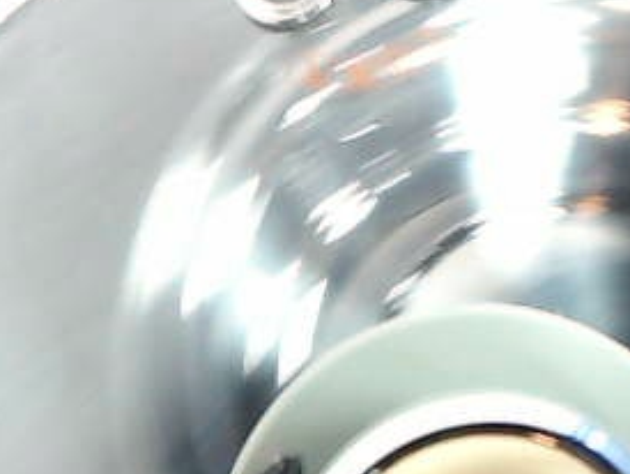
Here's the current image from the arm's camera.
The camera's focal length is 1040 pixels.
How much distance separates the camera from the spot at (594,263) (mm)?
About 353 millimetres.
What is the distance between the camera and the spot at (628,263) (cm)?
About 35.1 centimetres.
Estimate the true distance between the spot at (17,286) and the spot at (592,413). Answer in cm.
About 36.0 centimetres.
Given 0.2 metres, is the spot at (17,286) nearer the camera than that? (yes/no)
No.
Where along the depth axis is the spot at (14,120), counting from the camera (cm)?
About 46.6 centimetres.
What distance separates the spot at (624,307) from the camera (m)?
About 0.352 metres.
